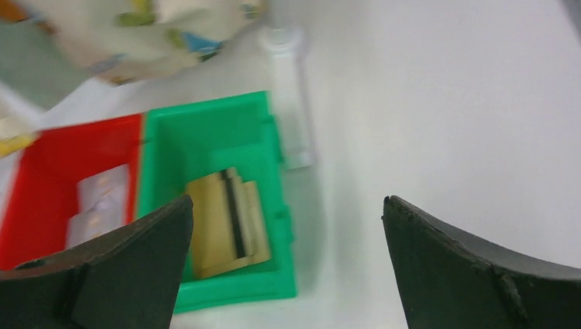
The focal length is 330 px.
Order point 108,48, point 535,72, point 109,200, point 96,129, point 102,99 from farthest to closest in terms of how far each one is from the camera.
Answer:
1. point 102,99
2. point 535,72
3. point 109,200
4. point 96,129
5. point 108,48

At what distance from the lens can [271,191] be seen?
0.883 ft

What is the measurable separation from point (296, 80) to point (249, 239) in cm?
19.6

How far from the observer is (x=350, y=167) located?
1.165 ft

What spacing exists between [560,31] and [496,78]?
115mm

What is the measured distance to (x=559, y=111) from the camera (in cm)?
36.0

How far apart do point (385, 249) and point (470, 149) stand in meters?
0.144

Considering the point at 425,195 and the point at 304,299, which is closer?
the point at 304,299

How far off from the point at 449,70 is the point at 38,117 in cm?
53.2

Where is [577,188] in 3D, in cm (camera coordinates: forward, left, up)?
(32.0, -27.9, -2.4)

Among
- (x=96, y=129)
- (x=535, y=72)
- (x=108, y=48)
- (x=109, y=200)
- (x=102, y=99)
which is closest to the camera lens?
(x=108, y=48)

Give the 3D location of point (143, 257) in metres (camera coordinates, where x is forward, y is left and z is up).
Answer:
(0.099, 0.044, -0.028)

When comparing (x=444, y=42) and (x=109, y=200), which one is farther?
(x=444, y=42)

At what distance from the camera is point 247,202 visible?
34.3 cm

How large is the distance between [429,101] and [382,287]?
0.713 feet

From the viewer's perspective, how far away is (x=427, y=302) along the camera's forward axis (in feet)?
0.333

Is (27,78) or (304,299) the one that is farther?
(27,78)

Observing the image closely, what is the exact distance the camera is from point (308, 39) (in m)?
0.447

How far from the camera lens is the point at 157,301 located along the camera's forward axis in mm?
110

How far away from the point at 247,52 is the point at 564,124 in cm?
37.9

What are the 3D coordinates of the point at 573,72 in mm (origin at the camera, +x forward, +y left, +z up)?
(380, -327, 106)

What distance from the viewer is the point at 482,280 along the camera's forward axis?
0.238ft

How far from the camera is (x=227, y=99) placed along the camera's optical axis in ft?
1.032
